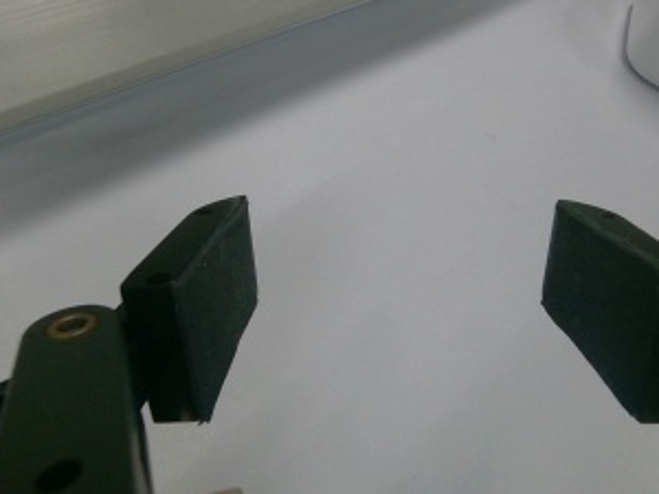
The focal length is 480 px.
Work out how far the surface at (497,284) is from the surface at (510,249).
24 mm
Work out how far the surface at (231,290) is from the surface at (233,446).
103 mm
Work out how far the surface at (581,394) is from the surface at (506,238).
83 mm
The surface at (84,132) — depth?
219 mm
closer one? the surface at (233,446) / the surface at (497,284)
the surface at (233,446)
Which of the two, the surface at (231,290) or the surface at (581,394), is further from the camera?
the surface at (581,394)
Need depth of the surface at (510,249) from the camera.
241 mm
